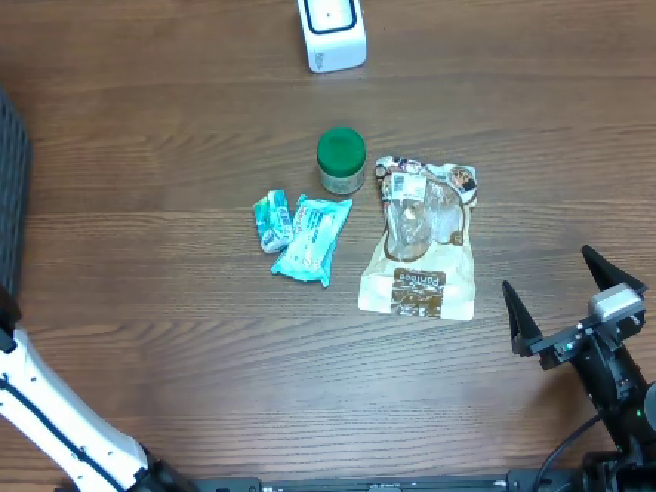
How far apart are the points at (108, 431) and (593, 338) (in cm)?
49.5
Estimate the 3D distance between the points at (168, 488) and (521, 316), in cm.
40.3
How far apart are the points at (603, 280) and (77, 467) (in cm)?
57.0
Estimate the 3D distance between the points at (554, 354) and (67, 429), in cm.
47.2
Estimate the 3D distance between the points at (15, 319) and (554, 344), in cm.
50.5
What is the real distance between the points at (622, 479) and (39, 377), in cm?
54.8
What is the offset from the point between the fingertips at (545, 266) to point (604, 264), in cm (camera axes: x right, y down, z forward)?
5.6, -0.3, -2.4
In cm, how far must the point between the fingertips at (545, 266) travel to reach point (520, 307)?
6.4
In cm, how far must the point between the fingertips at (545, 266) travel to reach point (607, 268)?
6.4
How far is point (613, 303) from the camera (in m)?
0.738
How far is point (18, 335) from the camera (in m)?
0.607
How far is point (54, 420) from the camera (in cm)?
61.8
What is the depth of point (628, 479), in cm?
63.9
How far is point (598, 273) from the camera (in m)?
0.741
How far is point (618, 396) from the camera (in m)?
0.663
